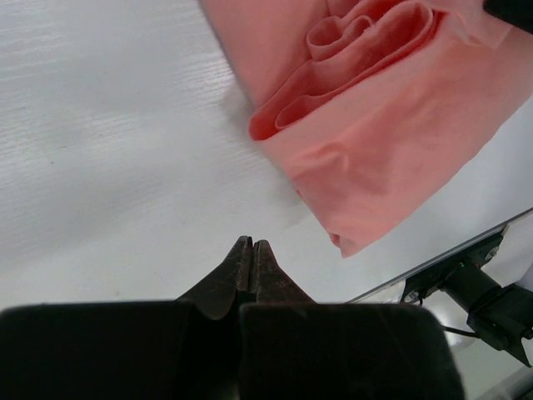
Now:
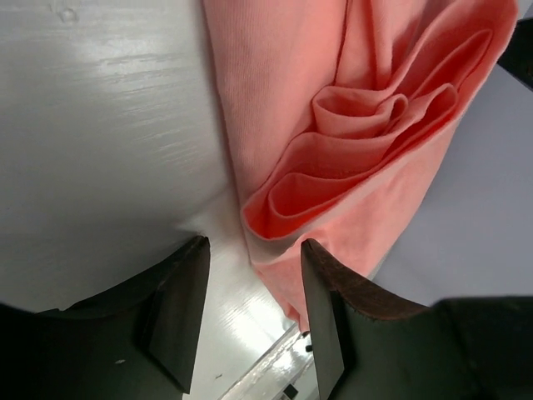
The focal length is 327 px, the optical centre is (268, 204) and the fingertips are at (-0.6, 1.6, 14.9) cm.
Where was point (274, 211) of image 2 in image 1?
[275, 123]
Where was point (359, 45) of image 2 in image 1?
out of view
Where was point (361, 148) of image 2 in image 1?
[334, 67]
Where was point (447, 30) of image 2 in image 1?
out of view
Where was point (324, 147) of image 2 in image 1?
[315, 70]
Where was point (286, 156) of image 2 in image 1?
[292, 80]
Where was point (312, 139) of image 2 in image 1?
[308, 66]
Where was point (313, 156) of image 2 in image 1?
[313, 80]
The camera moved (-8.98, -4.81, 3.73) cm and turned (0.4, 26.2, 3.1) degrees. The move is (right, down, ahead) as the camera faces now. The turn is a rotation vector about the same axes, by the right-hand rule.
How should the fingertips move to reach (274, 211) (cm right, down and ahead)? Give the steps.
Match in image 1: (275, 123)
Lens distortion: small
Corrected for the turn = (275, 123) rotated by (-0.4, -26.2, -3.1) degrees = (111, 121)
Shift in x = 111 - 274 = -163 px
Pixels from centre = 111 - 268 = -157 px
Depth = (focal length * move right - pixels from centre * move ahead) / shift = (327 * (-8.98) - (-157) * 3.73) / (-163) = (-2936.46 - (-585.61)) / (-163) = -2350.85 / (-163) = 14.4 cm
Right of the camera = (x - centre x) * depth / focal length = (274 - 268) * 14.4 / 327 = 0.3 cm
Down from the camera = (y - centre y) * depth / focal length = (211 - 204) * 14.4 / 327 = 0.3 cm
Offset = (right, down, depth) - fingertips = (0.3, 0.3, 14.4) - (-0.6, 1.6, 14.9) = (0.9, -1.3, -0.5) cm
Between the fingers? maybe
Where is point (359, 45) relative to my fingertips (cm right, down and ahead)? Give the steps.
Match in image 1: out of view, so can't triangulate
Depth by eye ≈ 13.3 cm
Right of the camera = (x - centre x) * depth / focal length = (359 - 268) * 13.3 / 327 = 3.7 cm
Down from the camera = (y - centre y) * depth / focal length = (45 - 204) * 13.3 / 327 = -6.5 cm
Offset = (right, down, depth) - fingertips = (3.7, -6.5, 13.3) - (-0.6, 1.6, 14.9) = (4.3, -8.1, -1.6) cm
Between the fingers? no
